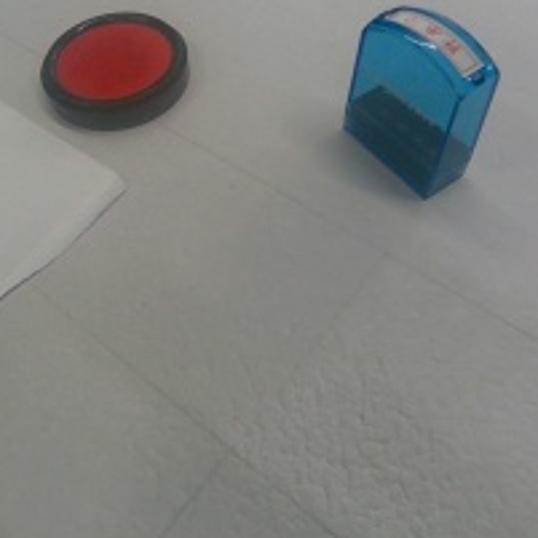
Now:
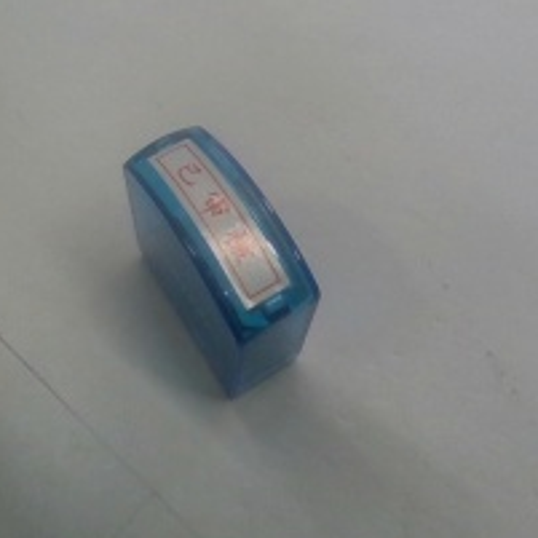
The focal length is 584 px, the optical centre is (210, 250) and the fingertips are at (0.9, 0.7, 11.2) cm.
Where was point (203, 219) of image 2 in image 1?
[427, 36]
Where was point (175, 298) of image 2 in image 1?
[373, 142]
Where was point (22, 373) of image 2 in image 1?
[278, 196]
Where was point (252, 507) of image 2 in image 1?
[455, 256]
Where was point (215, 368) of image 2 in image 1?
[411, 182]
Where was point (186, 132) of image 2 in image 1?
[398, 7]
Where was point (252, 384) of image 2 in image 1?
[438, 188]
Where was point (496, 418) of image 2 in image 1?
out of view
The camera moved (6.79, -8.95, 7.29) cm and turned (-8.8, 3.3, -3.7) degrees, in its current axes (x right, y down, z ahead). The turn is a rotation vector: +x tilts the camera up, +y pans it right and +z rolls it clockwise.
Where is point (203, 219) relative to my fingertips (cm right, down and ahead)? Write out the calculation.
Same point in image 1: (427, 36)
Lens distortion: small
Without the rotation = (427, 36) rotated by (8.8, -3.3, 3.7) degrees = (420, -52)
Parallax in y = -52 − 219 = -271 px
Pixels from centre = -52 − 250 = -302 px
Depth = (focal length × move down − pixels from centre × move ahead) / parallax = (584 × (-8.95) − (-302) × 7.29) / (-271) = (-5226.8 − (-2201.58)) / (-271) = -3025.22 / (-271) = 11.2 cm
Right of the camera = (x − centre x) × depth / focal length = (203 − 210) × 11.2 / 584 = -0.1 cm
Down from the camera = (y − centre y) × depth / focal length = (219 − 250) × 11.2 / 584 = -0.6 cm
From the fingertips = (right, down, depth) − fingertips = (-0.1, -0.6, 11.2) − (0.9, 0.7, 11.2) = (-1.0, -1.3, 0.0) cm
Between the fingers? maybe
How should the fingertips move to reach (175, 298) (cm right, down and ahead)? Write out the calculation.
Same point in image 1: (373, 142)
Lens distortion: small
Without the rotation = (373, 142) rotated by (8.8, -3.3, 3.7) degrees = (353, 58)
Parallax in y = 58 − 298 = -240 px
Pixels from centre = 58 − 250 = -192 px
Depth = (focal length × move down − pixels from centre × move ahead) / parallax = (584 × (-8.95) − (-192) × 7.29) / (-240) = (-5226.8 − (-1399.68)) / (-240) = -3827.12 / (-240) = 15.9 cm
Right of the camera = (x − centre x) × depth / focal length = (175 − 210) × 15.9 / 584 = -1.0 cm
Down from the camera = (y − centre y) × depth / focal length = (298 − 250) × 15.9 / 584 = 1.3 cm
From the fingertips = (right, down, depth) − fingertips = (-1.0, 1.3, 15.9) − (0.9, 0.7, 11.2) = (-1.9, 0.6, 4.7) cm
Between the fingers? no
